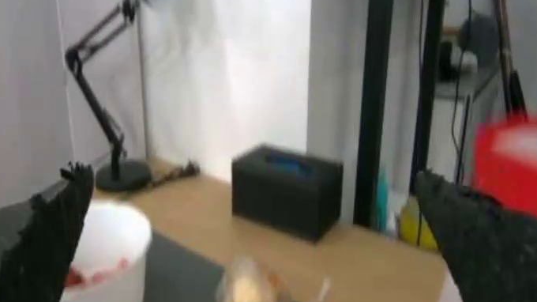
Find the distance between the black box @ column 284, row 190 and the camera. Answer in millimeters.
I'd estimate 762 mm.
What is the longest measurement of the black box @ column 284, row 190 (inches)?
close to 9.0 in
